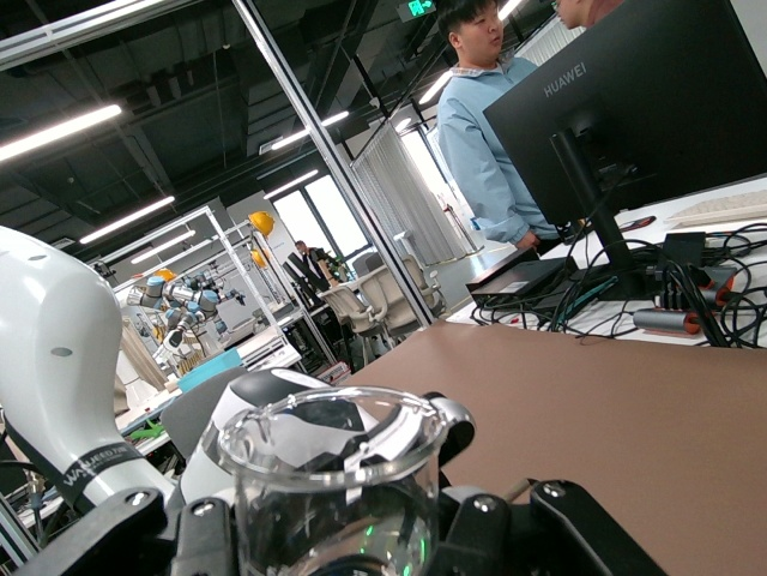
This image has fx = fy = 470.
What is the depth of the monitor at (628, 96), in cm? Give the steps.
Real size ≈ 31.3 cm
Edges: (585, 32), (693, 191)
Size in the image = √((693 - 585)² + (191 - 32)²) = 192 px
Depth = focal length × real size / size in the image = 470 × 31.3 / 192 = 76.6 cm
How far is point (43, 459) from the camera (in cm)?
34.9
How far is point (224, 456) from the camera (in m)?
0.11
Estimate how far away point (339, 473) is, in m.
0.10
